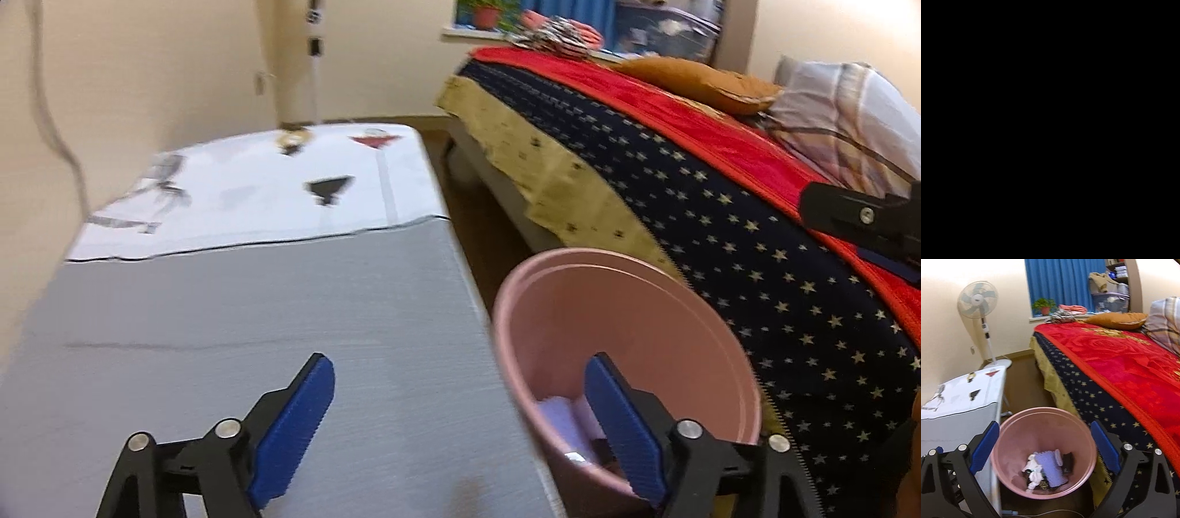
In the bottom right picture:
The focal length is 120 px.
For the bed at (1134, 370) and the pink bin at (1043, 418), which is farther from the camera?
The pink bin.

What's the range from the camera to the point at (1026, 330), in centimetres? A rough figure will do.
149 cm.

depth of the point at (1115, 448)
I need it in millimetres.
69 mm.

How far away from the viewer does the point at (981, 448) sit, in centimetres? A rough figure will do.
7 cm.

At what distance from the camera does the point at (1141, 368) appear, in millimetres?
227 mm.

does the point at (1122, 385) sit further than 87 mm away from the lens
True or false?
True.

